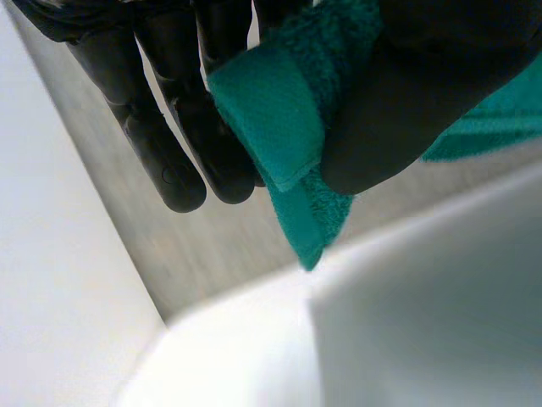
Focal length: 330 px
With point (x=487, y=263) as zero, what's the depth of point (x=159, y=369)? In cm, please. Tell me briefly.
8.1 cm behind.
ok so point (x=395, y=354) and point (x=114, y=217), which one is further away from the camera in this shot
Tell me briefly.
The more distant is point (x=114, y=217).
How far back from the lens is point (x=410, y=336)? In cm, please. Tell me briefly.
I'd say 31.6 cm.
